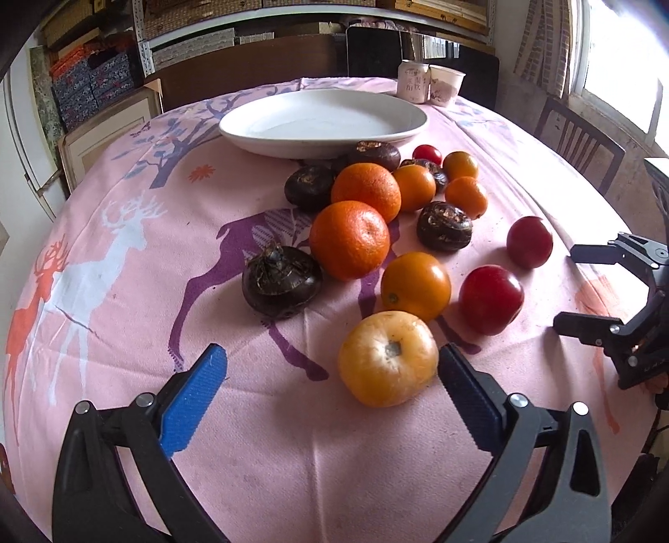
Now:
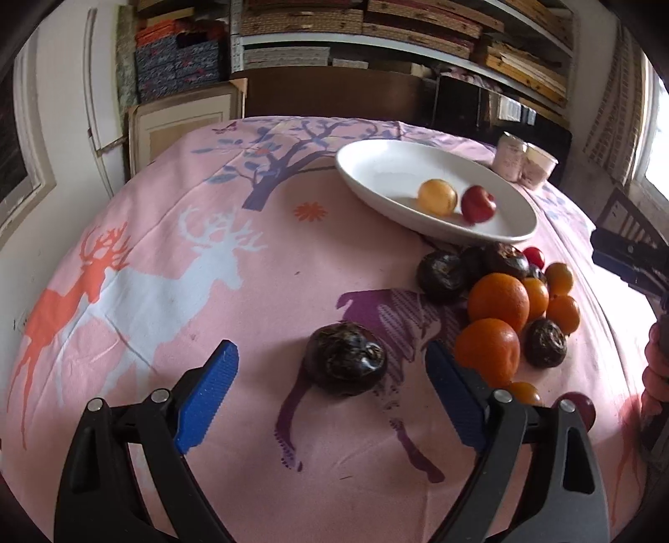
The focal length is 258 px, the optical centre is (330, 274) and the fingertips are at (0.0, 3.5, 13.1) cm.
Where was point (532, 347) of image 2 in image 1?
[422, 229]
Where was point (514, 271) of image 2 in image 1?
[375, 159]
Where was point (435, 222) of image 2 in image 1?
[301, 141]
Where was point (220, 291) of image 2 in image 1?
[131, 255]
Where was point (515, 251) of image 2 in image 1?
[381, 144]
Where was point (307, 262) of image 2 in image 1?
[195, 212]
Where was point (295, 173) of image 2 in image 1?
[194, 147]
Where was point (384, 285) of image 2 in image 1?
[259, 210]
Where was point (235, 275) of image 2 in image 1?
[142, 239]
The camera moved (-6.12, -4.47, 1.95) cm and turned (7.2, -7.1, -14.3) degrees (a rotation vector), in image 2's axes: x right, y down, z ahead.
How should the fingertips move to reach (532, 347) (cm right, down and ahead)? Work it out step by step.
Match in image 1: (422, 229)
Lens distortion: too large to triangulate
Estimated depth: about 14.0 cm
Right of the camera: about 14.7 cm
Down from the camera: about 5.3 cm
Offset = (right, down, depth) - fingertips = (14.7, 5.3, 14.0) - (0.0, 3.5, 13.1) = (14.7, 1.8, 0.9) cm
Between the fingers? no
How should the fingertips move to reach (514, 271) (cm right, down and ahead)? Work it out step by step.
Match in image 1: (375, 159)
Lens distortion: too large to triangulate
Estimated depth: about 15.3 cm
Right of the camera: about 13.4 cm
Down from the camera: about -0.2 cm
Offset = (right, down, depth) - fingertips = (13.4, -0.2, 15.3) - (0.0, 3.5, 13.1) = (13.4, -3.7, 2.2) cm
Between the fingers? no
